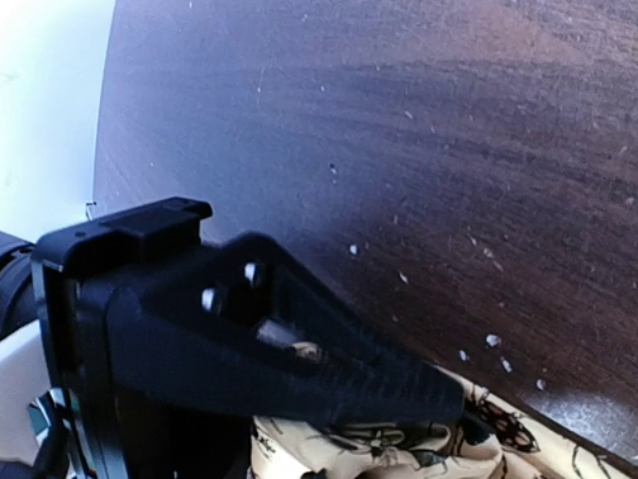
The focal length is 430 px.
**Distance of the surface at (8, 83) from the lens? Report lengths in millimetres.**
496

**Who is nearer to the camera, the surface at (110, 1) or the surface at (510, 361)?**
surface at (510, 361)

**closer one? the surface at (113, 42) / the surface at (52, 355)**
surface at (52, 355)

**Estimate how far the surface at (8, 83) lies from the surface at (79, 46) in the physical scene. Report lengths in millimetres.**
122

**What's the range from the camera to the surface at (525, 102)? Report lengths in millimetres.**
87

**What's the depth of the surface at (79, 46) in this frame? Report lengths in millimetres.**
529

